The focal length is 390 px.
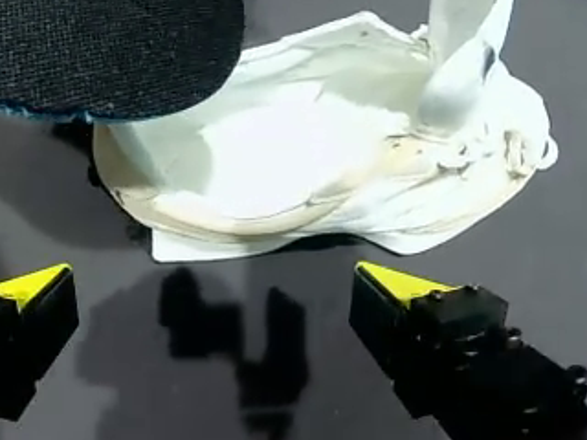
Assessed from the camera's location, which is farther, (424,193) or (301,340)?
(301,340)

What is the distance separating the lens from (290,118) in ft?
0.632

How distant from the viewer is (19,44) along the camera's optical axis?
0.054 metres

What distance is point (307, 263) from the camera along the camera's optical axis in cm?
24.1

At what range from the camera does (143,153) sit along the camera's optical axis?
0.426 ft

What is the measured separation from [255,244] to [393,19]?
21.8 cm

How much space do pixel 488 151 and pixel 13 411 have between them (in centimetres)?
22.7

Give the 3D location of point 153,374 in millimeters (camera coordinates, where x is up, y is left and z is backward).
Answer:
(-99, 79, -215)

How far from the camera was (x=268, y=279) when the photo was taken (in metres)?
0.236

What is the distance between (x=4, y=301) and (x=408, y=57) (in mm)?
186

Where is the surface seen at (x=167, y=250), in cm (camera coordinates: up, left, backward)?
(-1.9, 7.0, -21.4)

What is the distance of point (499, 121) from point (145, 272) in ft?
0.729

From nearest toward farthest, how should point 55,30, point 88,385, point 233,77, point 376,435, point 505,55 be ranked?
point 55,30
point 233,77
point 88,385
point 376,435
point 505,55

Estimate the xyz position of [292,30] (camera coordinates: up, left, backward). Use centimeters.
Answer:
(14.3, -0.3, -27.2)

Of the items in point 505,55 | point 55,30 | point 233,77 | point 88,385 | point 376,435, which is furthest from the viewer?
point 505,55

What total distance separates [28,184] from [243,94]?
0.168 meters

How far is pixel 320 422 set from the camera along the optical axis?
224 mm

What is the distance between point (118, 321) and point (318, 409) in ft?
0.441

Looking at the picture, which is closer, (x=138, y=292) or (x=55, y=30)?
(x=55, y=30)

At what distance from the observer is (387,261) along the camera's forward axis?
248 millimetres

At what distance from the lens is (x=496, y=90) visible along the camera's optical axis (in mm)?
180

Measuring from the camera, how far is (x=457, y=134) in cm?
15.8

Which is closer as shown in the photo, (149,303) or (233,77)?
(233,77)
